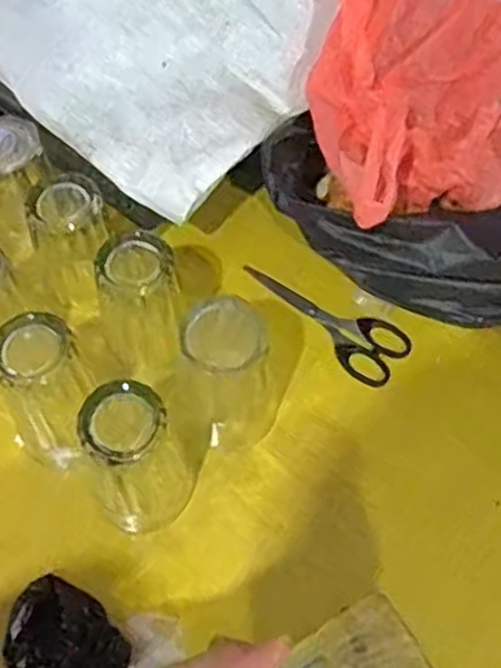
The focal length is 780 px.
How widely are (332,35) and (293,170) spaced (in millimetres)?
111

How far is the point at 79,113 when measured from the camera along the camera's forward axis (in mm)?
622

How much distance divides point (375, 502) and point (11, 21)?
1.660 feet

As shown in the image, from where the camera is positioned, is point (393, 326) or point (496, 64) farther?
point (393, 326)

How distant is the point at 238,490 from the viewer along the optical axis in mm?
596

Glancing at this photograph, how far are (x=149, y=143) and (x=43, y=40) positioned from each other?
14.7 centimetres

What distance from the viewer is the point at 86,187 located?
0.570 metres

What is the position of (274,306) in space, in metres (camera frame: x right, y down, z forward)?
(0.020, -0.024, 0.661)

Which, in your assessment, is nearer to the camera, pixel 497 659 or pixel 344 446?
pixel 497 659

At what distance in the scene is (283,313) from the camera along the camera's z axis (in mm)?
659

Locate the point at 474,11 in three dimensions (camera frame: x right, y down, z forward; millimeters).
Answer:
(171, -246, 585)

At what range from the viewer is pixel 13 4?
2.157 ft

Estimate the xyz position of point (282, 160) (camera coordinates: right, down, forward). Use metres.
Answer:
(0.024, -0.132, 0.583)

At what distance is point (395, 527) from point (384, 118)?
293mm

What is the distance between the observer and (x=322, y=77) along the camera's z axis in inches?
23.39

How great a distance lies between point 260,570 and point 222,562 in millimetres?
27

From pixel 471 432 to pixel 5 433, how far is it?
14.35 inches

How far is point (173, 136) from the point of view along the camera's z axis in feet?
1.980

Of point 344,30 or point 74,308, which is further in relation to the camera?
point 74,308

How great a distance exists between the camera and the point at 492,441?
2.032ft

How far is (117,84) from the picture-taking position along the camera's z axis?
628mm
